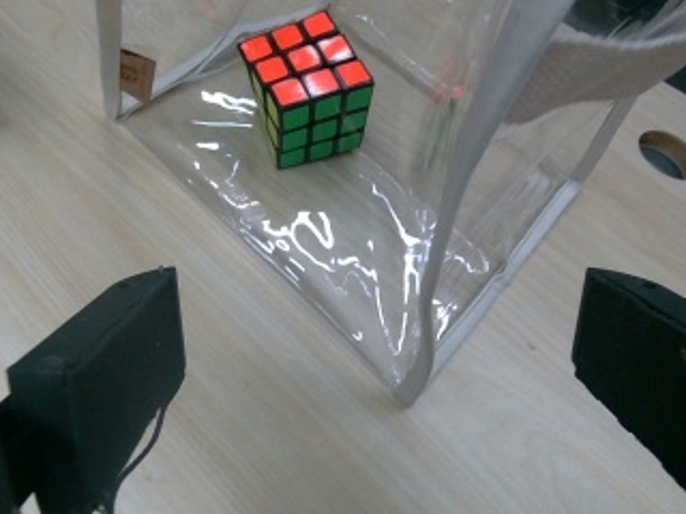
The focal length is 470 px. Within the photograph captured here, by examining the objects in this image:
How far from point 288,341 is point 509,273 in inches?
5.33

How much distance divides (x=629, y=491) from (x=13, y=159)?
0.369 meters

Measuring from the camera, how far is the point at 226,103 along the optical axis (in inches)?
12.16

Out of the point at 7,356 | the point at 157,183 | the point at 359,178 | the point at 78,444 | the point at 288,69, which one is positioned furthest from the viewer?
the point at 359,178

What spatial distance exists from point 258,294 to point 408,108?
0.181m

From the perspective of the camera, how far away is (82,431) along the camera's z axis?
61 millimetres

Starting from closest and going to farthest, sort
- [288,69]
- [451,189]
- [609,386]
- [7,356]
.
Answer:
[609,386]
[451,189]
[7,356]
[288,69]

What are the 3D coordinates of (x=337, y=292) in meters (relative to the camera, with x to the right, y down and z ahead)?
(-0.003, 0.019, 0.252)

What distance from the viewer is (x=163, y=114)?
296 millimetres

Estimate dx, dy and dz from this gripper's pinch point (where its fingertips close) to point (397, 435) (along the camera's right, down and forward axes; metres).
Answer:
(0.018, 0.078, 0.106)

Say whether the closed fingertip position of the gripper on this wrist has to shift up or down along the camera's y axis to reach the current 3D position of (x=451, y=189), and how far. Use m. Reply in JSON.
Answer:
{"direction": "up", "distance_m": 0.024}

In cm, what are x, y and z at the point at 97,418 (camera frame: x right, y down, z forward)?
(-3.4, 2.2, 6.4)

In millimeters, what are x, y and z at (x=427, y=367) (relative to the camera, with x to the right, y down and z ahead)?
(35, 46, 195)

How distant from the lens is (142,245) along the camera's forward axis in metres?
0.248

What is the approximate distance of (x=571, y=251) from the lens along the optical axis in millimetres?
290

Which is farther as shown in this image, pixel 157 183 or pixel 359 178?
pixel 359 178

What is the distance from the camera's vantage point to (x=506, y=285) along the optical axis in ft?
0.886

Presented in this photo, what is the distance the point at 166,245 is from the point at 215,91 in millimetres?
124

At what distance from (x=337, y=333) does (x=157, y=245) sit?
108 millimetres

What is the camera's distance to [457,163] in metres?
0.113

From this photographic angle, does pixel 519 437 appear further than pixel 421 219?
No

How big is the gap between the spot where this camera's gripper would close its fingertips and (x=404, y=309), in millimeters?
144

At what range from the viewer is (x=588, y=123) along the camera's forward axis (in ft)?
1.176

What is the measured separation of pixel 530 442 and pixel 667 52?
0.182 metres

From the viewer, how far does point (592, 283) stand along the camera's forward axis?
0.296ft

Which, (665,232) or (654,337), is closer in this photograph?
(654,337)

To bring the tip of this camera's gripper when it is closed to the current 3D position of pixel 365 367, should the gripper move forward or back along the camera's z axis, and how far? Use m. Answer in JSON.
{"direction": "forward", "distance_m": 0.121}
